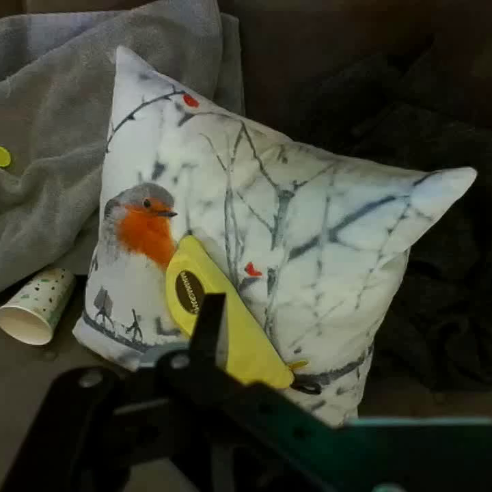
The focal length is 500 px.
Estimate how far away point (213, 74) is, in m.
0.714
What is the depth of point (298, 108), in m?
0.773
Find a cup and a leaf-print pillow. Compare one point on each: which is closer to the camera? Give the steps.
Cup: at (29, 315), depth ≈ 76.6 cm
Leaf-print pillow: at (305, 217), depth ≈ 55.5 cm
Compare the depths: 55.5 < 76.6
Closer: leaf-print pillow
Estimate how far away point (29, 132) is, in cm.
73.5
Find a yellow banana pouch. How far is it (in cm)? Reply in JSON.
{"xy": [195, 277], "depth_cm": 55.5}
